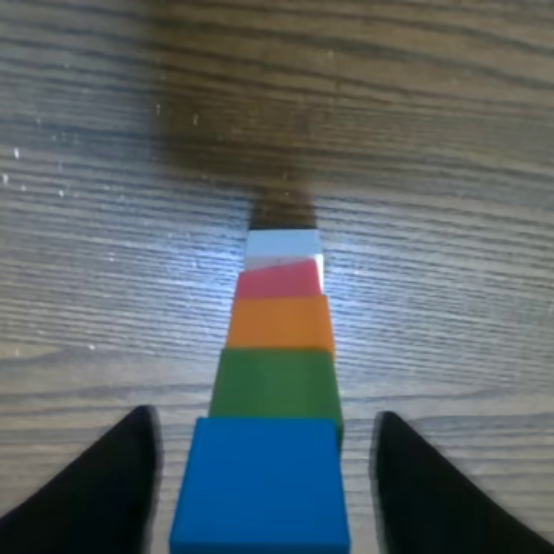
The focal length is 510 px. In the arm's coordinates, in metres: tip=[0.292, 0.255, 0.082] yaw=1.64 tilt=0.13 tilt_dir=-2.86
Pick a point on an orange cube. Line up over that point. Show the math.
Orange cube: at (280, 322)
Spot straight below the gripper: (275, 267)
Offset right in the picture ≈ 0.003 m
Offset up in the picture ≈ 0.009 m (measured in the arm's xy plane; from this camera angle, the point appears below the landing spot)
Picture right, in the arm's axes = (cos(yaw), sin(yaw)) = (cos(1.64), sin(1.64)) = (-0.069, 0.998)
Picture up, in the arm's axes = (-sin(yaw), cos(yaw)) = (-0.998, -0.069)
Move = offset right × picture right + offset up × picture up = 0.003 × (-0.069, 0.998) + 0.009 × (-0.998, -0.069) = (-0.009, 0.002) m
New position = tip + move = (0.292, 0.255) + (-0.009, 0.002) = (0.283, 0.257) m
Distance to move = √((-0.009)² + 0.002²) = 0.009 m
Lined up before the move (within 0.02 m)? 0.009 < 0.02, so yes
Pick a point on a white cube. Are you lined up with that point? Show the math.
White cube: at (283, 243)
Spot straight below the gripper: (275, 267)
Offset right in the picture ≈ 0.003 m
Offset up in the picture ≈ 0.014 m
Picture right, in the arm's axes = (cos(yaw), sin(yaw)) = (cos(1.64), sin(1.64)) = (-0.069, 0.998)
Picture up, in the arm's axes = (-sin(yaw), cos(yaw)) = (-0.998, -0.069)
Move = offset right × picture right + offset up × picture up = 0.003 × (-0.069, 0.998) + 0.014 × (-0.998, -0.069) = (-0.014, 0.002) m
New position = tip + move = (0.292, 0.255) + (-0.014, 0.002) = (0.278, 0.257) m
Distance to move = √((-0.014)² + 0.002²) = 0.014 m
Lined up (within 0.02 m)? 0.014 < 0.02, so yes
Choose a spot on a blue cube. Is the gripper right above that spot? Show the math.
Blue cube: at (263, 485)
Spot straight below the gripper: (275, 267)
Offset right in the picture ≈ 0.000 m
Offset up in the picture ≈ 0.007 m (measured in the arm's xy plane; from this camera angle, the point appears below the landing spot)
Picture right, in the arm's axes = (cos(yaw), sin(yaw)) = (cos(1.64), sin(1.64)) = (-0.069, 0.998)
Picture up, in the arm's axes = (-sin(yaw), cos(yaw)) = (-0.998, -0.069)
Move = offset right × picture right + offset up × picture up = 0.000 × (-0.069, 0.998) + 0.007 × (-0.998, -0.069) = (-0.007, 0.000) m
New position = tip + move = (0.292, 0.255) + (-0.007, 0.000) = (0.285, 0.255) m
Distance to move = √((-0.007)² + 0.000²) = 0.007 m
Lined up (within 0.02 m)? 0.007 < 0.02, so yes
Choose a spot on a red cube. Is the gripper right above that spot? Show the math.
Red cube: at (280, 277)
Spot straight below the gripper: (275, 267)
Offset right in the picture ≈ 0.002 m
Offset up in the picture ≈ 0.012 m
Picture right, in the arm's axes = (cos(yaw), sin(yaw)) = (cos(1.64), sin(1.64)) = (-0.069, 0.998)
Picture up, in the arm's axes = (-sin(yaw), cos(yaw)) = (-0.998, -0.069)
Move = offset right × picture right + offset up × picture up = 0.002 × (-0.069, 0.998) + 0.012 × (-0.998, -0.069) = (-0.012, 0.001) m
New position = tip + move = (0.292, 0.255) + (-0.012, 0.001) = (0.280, 0.256) m
Distance to move = √((-0.012)² + 0.001²) = 0.012 m
Lined up (within 0.02 m)? 0.012 < 0.02, so yes
